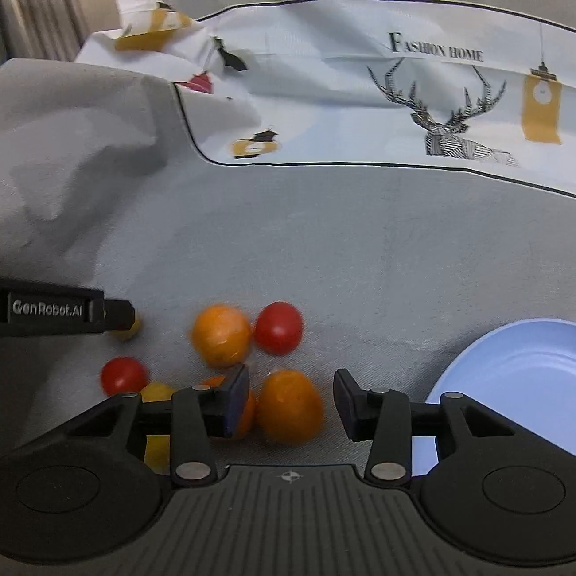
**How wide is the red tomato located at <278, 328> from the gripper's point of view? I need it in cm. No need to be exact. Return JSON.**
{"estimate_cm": 3}

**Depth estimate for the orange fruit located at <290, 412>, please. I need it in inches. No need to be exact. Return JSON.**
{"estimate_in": 6}

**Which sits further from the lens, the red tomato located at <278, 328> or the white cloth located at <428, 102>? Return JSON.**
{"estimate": "white cloth"}

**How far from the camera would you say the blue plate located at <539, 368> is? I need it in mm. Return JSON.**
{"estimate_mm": 168}

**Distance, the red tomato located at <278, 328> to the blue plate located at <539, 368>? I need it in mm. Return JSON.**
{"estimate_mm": 174}

